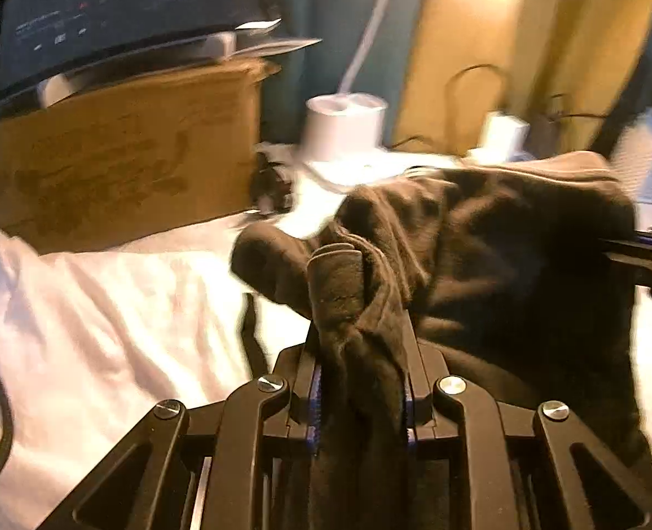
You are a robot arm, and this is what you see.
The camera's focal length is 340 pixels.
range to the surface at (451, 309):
138 mm
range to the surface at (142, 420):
70 mm
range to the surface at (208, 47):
202 mm
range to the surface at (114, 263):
184 mm
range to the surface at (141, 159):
214 mm
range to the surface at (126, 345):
157 mm
